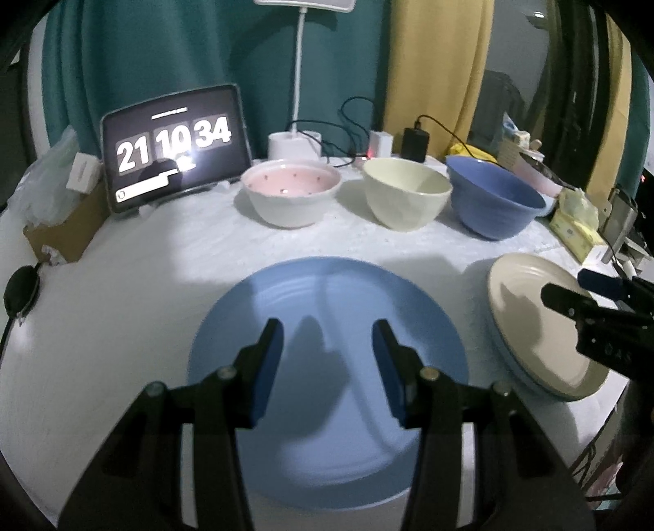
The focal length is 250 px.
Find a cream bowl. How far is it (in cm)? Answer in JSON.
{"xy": [407, 194], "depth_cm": 25.1}
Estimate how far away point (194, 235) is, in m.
0.273
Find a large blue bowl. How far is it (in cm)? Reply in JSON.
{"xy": [493, 203], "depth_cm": 24.0}
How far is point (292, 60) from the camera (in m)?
0.309
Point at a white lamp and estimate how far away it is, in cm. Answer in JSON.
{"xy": [285, 144], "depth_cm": 36.6}
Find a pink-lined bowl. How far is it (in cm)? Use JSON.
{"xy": [305, 181], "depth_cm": 33.1}
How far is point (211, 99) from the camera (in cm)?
31.5
